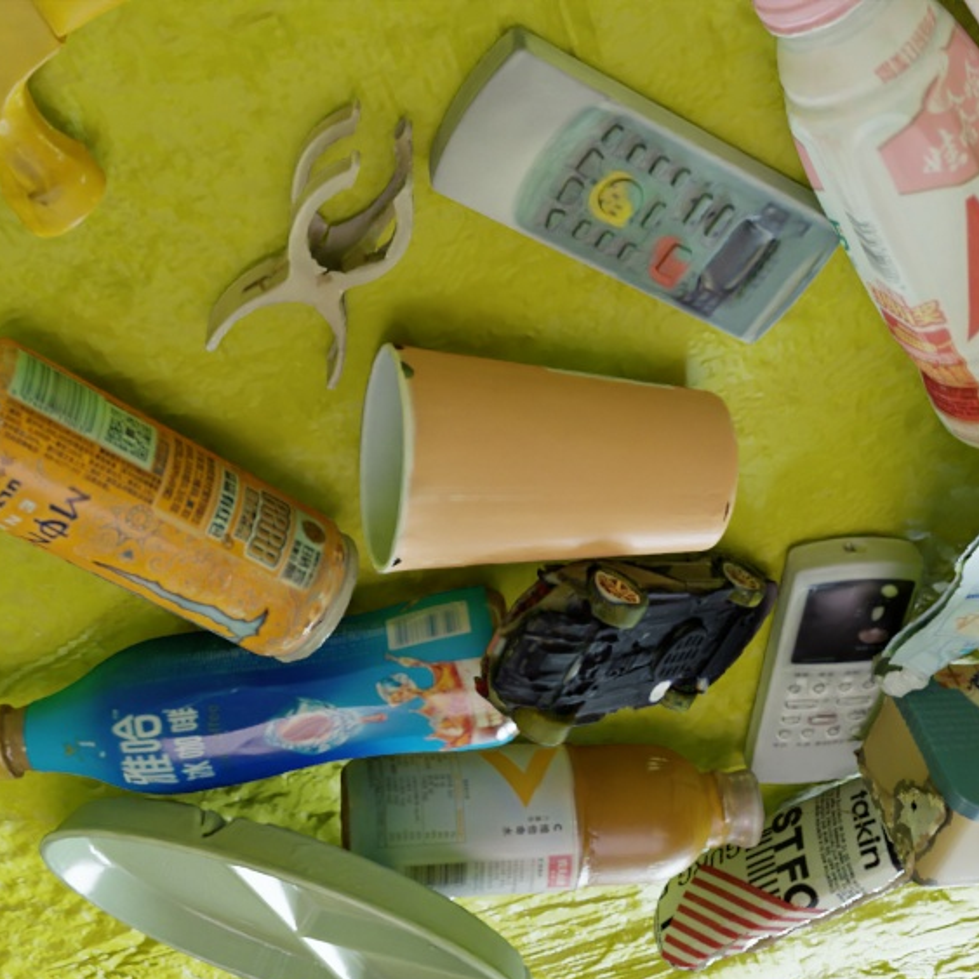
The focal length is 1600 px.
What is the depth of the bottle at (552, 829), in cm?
72.2
